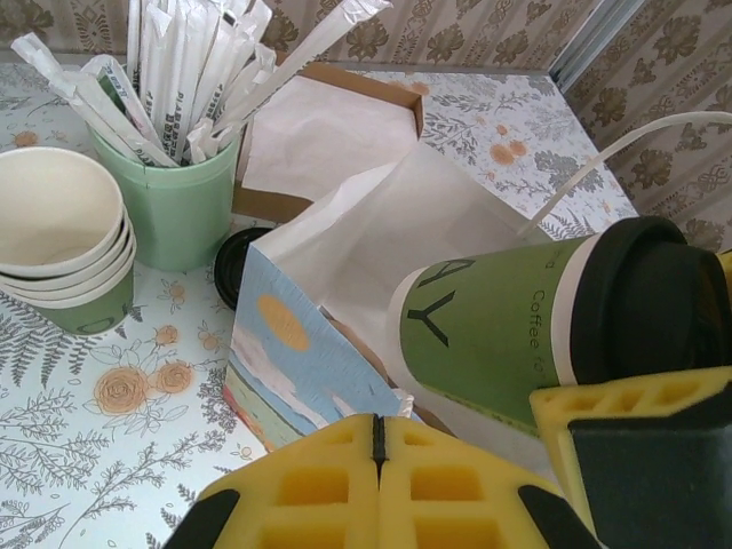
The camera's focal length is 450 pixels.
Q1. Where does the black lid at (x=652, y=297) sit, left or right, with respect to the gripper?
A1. For the black lid at (x=652, y=297), it's right.

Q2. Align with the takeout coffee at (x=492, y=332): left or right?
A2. For the takeout coffee at (x=492, y=332), it's right.

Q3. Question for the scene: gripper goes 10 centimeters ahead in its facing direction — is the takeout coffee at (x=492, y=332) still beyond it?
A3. no

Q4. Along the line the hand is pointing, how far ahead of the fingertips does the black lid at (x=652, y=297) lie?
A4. Looks like 4 centimeters.

